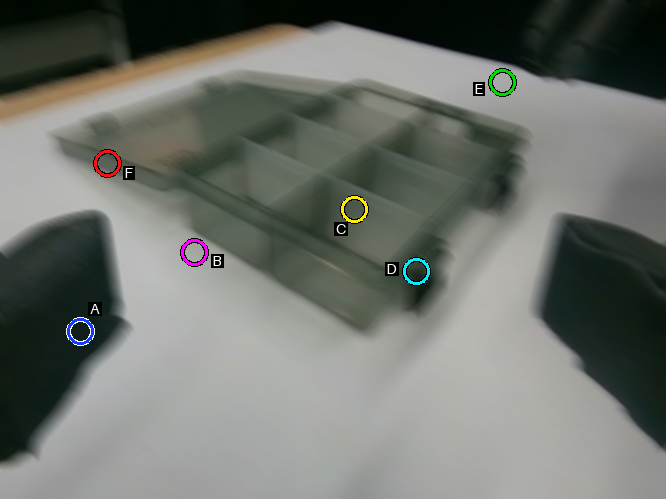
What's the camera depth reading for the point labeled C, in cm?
24.3 cm.
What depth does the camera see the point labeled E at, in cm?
52.4 cm.
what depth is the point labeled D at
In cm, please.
20.9 cm.
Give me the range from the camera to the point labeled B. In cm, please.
24.8 cm.
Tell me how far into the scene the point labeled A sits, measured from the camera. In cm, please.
7.6 cm.
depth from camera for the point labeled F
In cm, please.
29.3 cm.
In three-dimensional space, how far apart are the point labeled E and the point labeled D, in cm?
40.3 cm.
